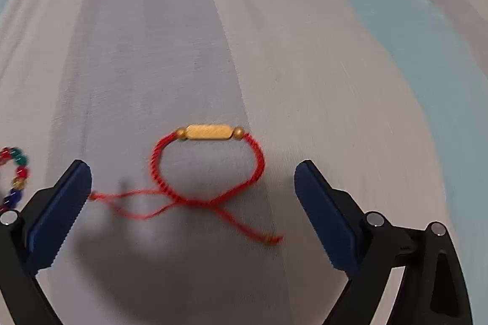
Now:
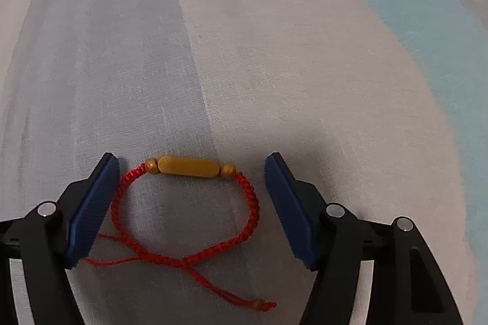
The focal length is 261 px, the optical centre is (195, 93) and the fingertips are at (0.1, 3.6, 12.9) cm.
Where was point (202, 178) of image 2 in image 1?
[220, 139]
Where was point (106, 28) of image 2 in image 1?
[158, 31]
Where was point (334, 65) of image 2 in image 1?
[338, 72]
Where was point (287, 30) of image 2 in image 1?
[302, 43]
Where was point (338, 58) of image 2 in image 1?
[341, 67]
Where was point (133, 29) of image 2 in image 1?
[182, 33]
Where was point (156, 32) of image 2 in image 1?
[201, 37]
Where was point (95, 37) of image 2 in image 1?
[148, 37]
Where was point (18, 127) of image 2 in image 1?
[80, 105]
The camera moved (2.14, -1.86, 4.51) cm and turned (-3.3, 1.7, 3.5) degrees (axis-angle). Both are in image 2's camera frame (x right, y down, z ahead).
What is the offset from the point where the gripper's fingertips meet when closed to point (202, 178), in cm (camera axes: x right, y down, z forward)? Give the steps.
Same point in image 1: (220, 139)
Lens distortion: small
Without the rotation = (220, 139) rotated by (3.3, -1.7, -3.5) degrees = (214, 122)
Parallax in y = 122 − 178 = -56 px
Pixels from centre = 122 − 93 = 29 px
Depth = (focal length × move down − pixels from centre × move ahead) ÷ parallax = (261 × (-1.86) − 29 × 4.51) ÷ (-56) = (-485.46 − 130.79) ÷ (-56) = -616.25 ÷ (-56) = 11.0 cm
Right of the camera = (x − centre x) × depth ÷ focal length = (202 − 195) × 11.0 ÷ 261 = 0.3 cm
Down from the camera = (y − centre y) × depth ÷ focal length = (178 − 93) × 11.0 ÷ 261 = 3.6 cm
From the fingertips = (right, down, depth) − fingertips = (0.3, 3.6, 11.0) − (0.1, 3.6, 12.9) = (0.2, 0.0, -1.9) cm
Between the fingers? yes
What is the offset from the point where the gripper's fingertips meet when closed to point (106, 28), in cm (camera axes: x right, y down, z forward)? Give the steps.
Same point in image 1: (158, 31)
Lens distortion: too large to triangulate
Depth by eye ≈ 17.2 cm
Right of the camera ≈ -6.3 cm
Down from the camera ≈ -4.6 cm
From the fingertips = (right, down, depth) − fingertips = (-6.3, -4.6, 17.2) − (0.1, 3.6, 12.9) = (-6.4, -8.2, 4.3) cm
Between the fingers? no
